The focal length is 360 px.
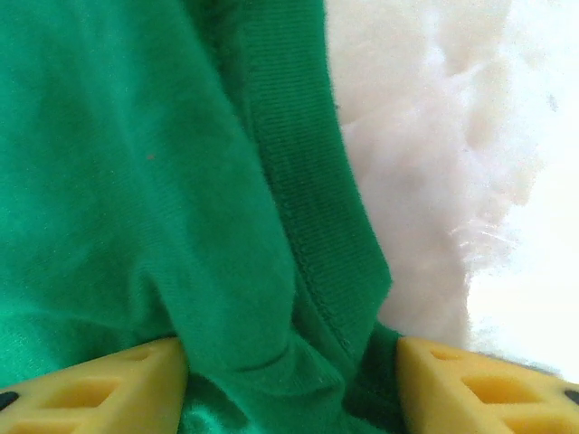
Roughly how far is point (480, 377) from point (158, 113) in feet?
0.267

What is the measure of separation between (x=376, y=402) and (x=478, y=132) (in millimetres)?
70

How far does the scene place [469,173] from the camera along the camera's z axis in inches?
3.21

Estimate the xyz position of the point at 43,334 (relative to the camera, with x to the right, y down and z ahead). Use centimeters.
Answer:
(-6.1, 2.8, 8.7)

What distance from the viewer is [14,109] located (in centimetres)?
7.7

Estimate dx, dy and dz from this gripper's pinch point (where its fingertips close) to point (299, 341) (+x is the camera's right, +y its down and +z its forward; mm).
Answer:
(2, -9, -16)

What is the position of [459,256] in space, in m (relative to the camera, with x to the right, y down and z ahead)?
(0.041, 0.009, 0.086)

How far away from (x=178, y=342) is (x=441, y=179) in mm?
74

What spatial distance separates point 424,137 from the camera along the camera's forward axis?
81 mm

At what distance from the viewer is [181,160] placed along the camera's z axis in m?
0.068

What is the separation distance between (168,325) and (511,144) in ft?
0.294

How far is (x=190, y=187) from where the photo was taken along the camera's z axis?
6.8 centimetres

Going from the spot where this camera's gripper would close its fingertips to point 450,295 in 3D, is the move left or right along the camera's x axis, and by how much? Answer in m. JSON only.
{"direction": "right", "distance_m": 0.040}

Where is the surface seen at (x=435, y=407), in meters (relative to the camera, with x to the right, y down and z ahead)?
(0.029, 0.038, 0.071)

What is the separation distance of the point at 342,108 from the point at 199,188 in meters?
0.037

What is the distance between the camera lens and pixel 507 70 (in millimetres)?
76

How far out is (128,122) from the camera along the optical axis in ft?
0.227

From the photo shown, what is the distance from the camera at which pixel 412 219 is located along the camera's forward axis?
0.085 m

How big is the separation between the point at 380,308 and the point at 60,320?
80 millimetres

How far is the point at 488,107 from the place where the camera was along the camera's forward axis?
78 millimetres

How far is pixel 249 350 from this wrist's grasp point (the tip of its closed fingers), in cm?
2.5
